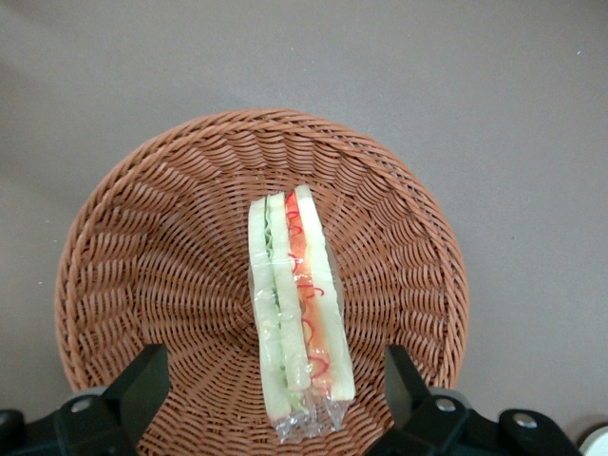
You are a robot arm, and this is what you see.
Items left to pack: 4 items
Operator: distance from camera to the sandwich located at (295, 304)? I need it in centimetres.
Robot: 21.4
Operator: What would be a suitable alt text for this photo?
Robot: A plastic-wrapped sandwich lies in a round woven basket, with black gripper fingers at the bottom edge.
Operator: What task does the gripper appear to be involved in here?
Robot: Picking or placing packaged food
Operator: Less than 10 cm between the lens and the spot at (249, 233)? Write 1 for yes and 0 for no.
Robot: 0
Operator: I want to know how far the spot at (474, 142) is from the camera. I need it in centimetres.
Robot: 30.6
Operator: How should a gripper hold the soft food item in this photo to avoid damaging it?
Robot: Gently, without squeezing hard
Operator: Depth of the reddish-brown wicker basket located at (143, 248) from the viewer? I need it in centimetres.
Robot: 29.7
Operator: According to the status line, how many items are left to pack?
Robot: 4 items
